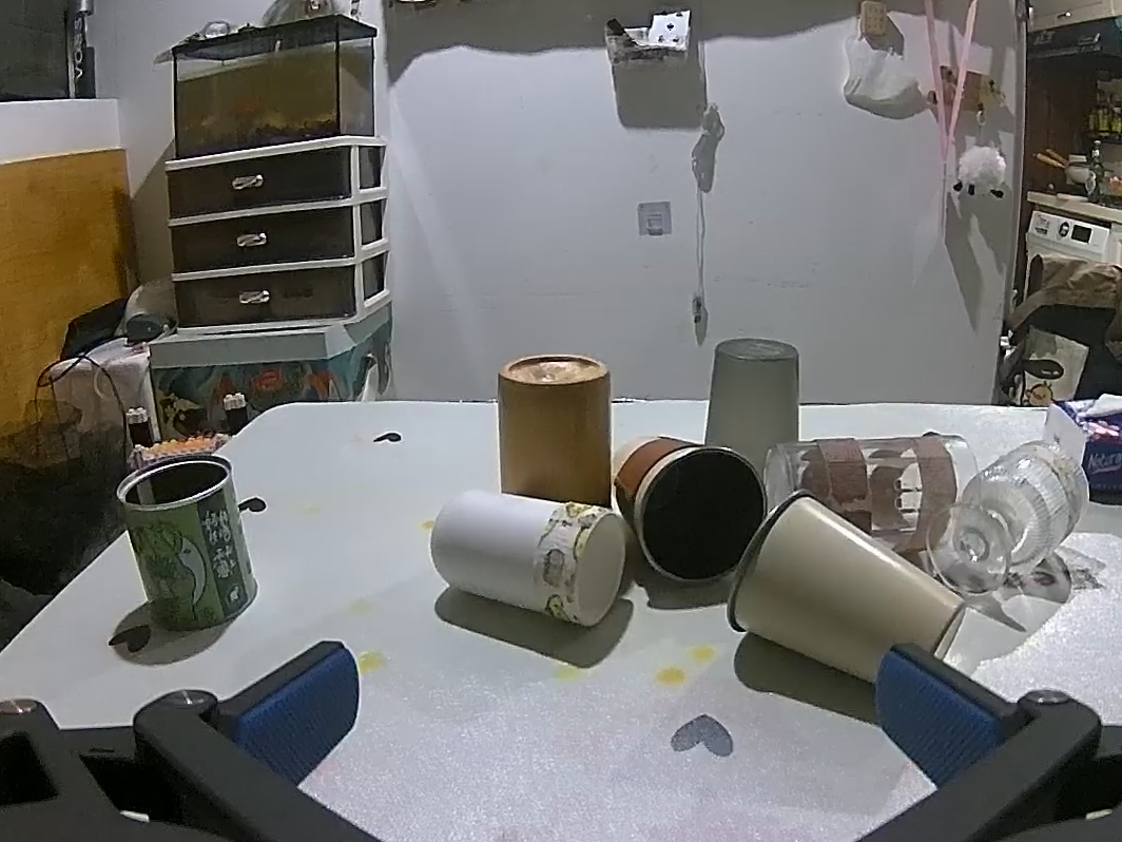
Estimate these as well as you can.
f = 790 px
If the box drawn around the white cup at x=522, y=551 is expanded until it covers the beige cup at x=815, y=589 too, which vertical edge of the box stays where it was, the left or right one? Left.
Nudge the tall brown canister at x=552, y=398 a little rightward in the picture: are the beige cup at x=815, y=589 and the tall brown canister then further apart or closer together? Closer together.
